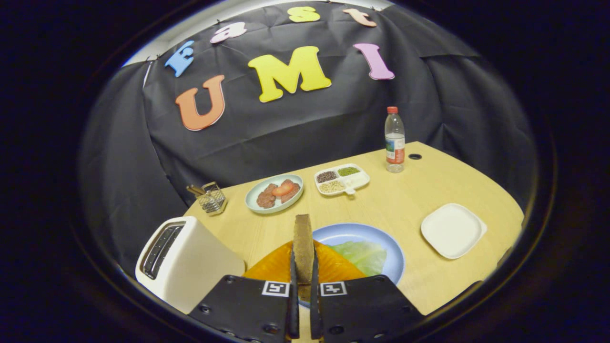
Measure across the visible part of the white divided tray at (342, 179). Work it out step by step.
Physical size ≈ 16.4 cm
Edges: (316, 187), (367, 174)
Size in the image = sqrt((367 - 316)^2 + (187 - 174)^2) = 53 px
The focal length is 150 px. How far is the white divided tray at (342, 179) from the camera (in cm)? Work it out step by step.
Depth = focal length * physical size / size in the image = 150 * 16.4 / 53 = 46.4 cm
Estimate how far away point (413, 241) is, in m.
0.20
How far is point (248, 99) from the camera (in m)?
0.61
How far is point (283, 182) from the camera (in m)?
0.53
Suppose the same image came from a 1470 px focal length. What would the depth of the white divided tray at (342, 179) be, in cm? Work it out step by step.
Depth = focal length * physical size / size in the image = 1470 * 16.4 / 53 = 454.9 cm
